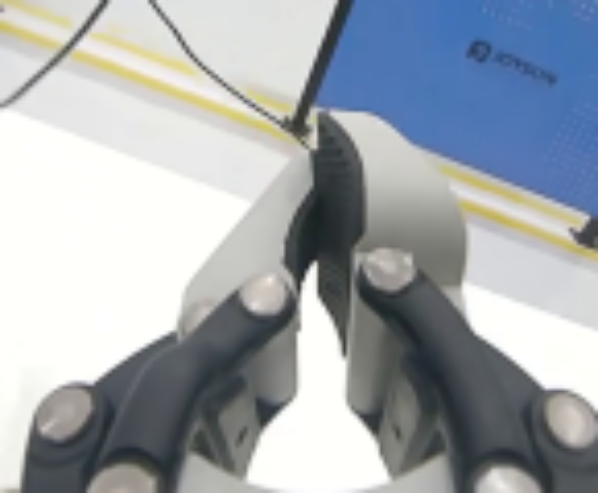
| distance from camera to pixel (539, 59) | 6.4 feet. |
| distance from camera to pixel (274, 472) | 1.2 feet. |
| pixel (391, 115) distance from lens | 7.3 feet. |
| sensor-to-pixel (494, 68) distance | 6.6 feet. |
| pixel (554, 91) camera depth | 6.7 feet. |
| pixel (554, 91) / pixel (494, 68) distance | 0.9 feet. |
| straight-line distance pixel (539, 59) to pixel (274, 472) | 6.7 feet. |
